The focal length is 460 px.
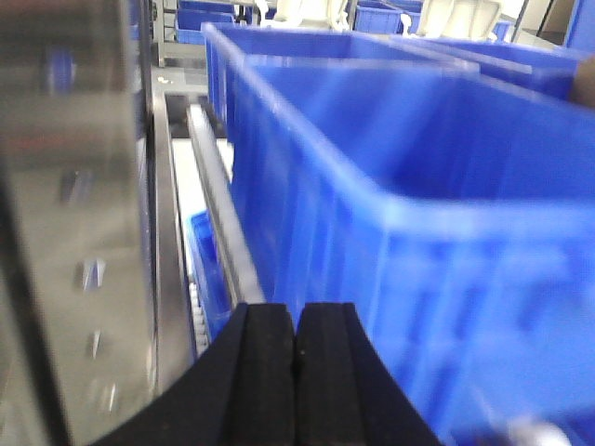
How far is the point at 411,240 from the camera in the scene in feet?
0.653

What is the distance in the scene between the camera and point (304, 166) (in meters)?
0.288

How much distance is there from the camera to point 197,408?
7.4 centimetres

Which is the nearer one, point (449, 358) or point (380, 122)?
point (449, 358)

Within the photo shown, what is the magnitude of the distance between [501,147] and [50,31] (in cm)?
50.2

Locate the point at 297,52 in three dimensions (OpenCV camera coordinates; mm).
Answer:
(18, -316, 965)

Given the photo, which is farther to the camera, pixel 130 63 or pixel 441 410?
pixel 441 410

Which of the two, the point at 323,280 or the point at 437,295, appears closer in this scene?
the point at 437,295

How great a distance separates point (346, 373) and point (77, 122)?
139 millimetres

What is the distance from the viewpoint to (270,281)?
387 millimetres

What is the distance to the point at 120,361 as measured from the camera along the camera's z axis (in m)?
0.246

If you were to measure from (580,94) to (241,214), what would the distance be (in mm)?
534

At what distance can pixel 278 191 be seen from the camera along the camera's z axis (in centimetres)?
35.0

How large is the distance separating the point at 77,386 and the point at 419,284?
0.178 m

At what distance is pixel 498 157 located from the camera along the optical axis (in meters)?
0.539

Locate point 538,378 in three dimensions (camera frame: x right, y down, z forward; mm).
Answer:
(141, 99, 260)

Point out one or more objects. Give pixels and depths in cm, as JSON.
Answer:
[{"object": "blue bin", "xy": [418, 186], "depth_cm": 65.0}]

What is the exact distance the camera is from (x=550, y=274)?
8.60 inches
